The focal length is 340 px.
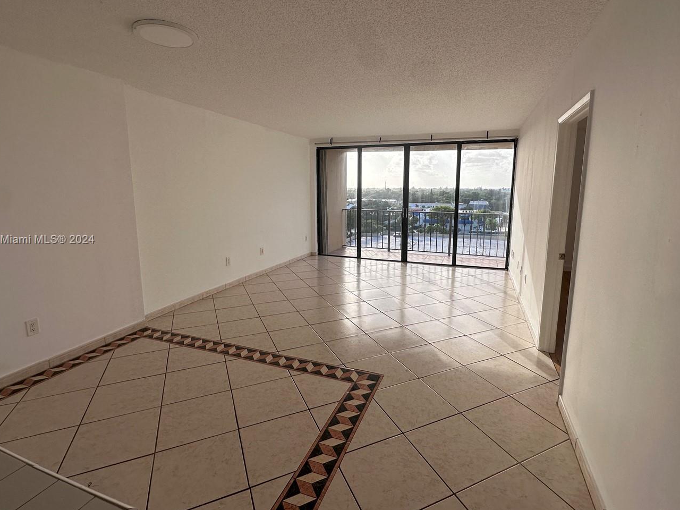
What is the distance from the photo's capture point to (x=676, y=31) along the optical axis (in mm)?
1002

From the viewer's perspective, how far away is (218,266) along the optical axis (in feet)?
14.8

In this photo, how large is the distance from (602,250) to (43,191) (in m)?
3.54

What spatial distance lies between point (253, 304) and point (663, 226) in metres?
3.71

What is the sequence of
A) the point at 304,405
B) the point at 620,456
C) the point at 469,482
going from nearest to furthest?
the point at 620,456, the point at 469,482, the point at 304,405

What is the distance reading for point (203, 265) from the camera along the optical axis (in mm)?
4253

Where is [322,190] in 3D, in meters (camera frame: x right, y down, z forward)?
(-0.33, -1.27, 6.64)

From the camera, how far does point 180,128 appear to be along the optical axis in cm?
371

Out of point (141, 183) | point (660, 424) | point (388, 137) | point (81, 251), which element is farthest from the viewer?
point (388, 137)

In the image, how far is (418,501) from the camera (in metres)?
1.53

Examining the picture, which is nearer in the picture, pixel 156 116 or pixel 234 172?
pixel 156 116

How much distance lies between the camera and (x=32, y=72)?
7.81 feet

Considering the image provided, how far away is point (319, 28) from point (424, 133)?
3.93 meters

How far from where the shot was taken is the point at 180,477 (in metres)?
1.68

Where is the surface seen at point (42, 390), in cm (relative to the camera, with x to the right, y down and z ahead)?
(-200, 90, 240)

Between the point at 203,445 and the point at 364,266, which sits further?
the point at 364,266

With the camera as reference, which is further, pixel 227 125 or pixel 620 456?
pixel 227 125

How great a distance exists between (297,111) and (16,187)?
2.66 meters

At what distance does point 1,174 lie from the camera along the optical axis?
2.30 metres

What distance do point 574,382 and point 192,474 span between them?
2042mm

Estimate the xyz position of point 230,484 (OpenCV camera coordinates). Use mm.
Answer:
(-499, 1046, 1631)

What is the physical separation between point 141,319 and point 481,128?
5.04m

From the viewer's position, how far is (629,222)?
1286 millimetres
